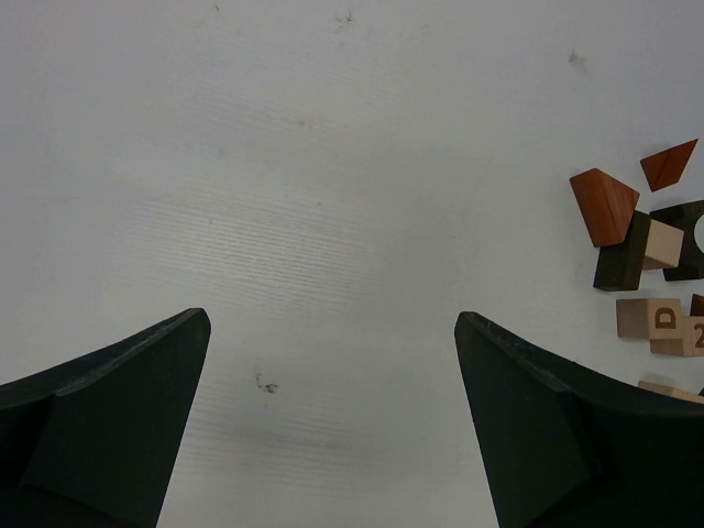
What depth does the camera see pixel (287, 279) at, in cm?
29.5
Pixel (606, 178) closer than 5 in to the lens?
nope
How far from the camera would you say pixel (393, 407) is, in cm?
30.0
